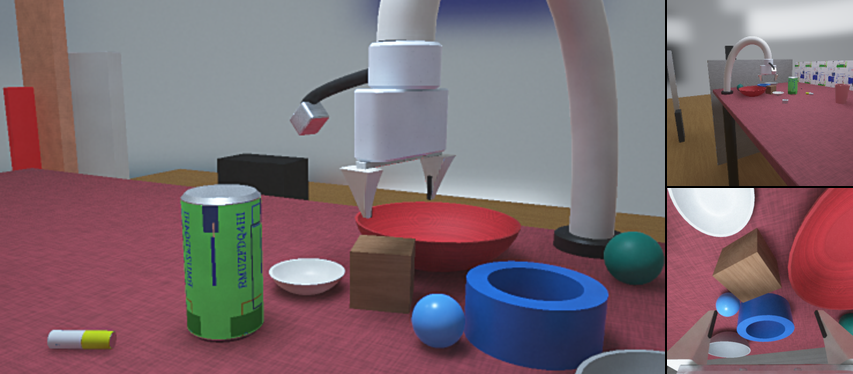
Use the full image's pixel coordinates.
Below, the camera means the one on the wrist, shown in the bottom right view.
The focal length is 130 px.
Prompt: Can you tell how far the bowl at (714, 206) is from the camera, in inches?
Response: about 5.6 in

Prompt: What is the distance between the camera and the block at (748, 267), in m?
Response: about 0.133 m

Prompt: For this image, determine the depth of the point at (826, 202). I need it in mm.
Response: about 127 mm

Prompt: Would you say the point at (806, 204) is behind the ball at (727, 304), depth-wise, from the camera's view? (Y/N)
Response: N

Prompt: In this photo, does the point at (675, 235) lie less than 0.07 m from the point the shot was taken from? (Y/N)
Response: N

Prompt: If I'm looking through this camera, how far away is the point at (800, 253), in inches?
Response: about 6.4 in

